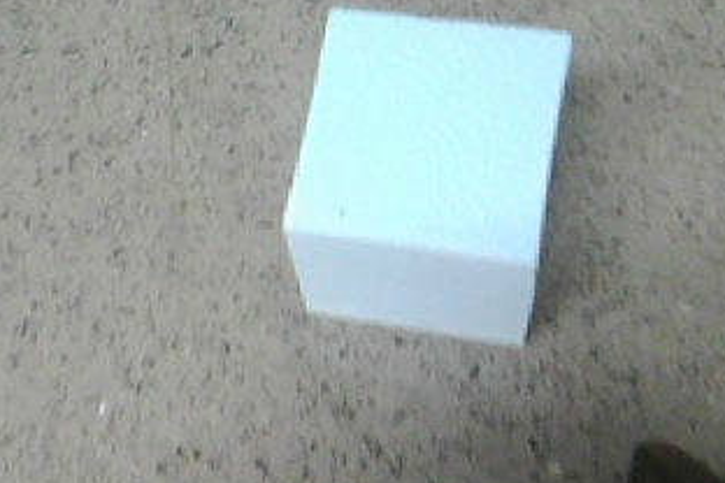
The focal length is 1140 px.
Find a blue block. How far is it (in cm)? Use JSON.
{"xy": [417, 205], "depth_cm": 26.1}
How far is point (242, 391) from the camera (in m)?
0.311
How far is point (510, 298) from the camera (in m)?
0.275
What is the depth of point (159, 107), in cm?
34.9
